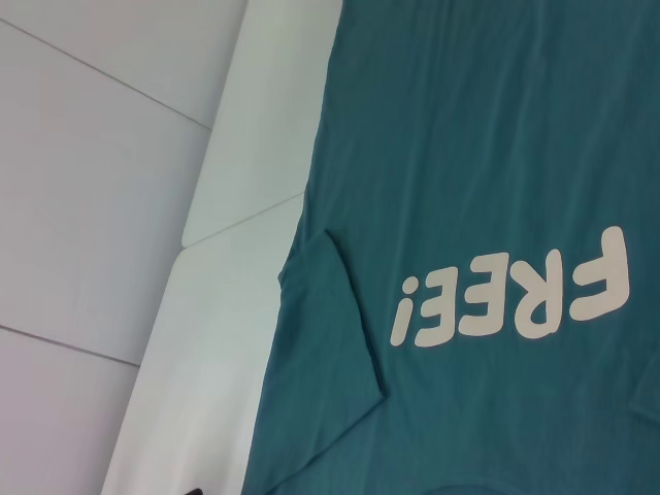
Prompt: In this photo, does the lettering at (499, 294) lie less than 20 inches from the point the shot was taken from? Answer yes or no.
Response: Yes.

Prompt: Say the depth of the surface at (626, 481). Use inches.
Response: 11.1 inches.

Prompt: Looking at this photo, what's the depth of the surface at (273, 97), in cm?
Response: 80.9 centimeters.

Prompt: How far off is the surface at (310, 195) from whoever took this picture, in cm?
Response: 62.2 centimeters.

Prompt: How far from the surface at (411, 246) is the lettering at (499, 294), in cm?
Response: 9.9 centimeters.

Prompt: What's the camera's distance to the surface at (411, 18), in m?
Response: 0.587 meters.

